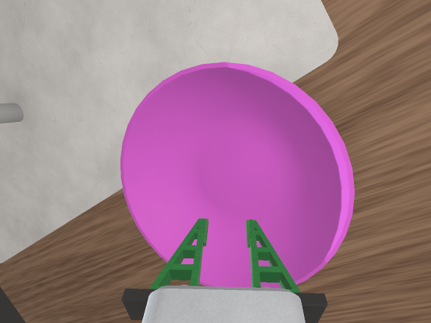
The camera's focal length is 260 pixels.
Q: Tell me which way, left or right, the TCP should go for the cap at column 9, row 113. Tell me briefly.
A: My answer: left.
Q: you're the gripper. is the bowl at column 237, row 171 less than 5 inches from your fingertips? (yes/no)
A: Yes
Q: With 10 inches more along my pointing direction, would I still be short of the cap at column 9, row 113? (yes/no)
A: No
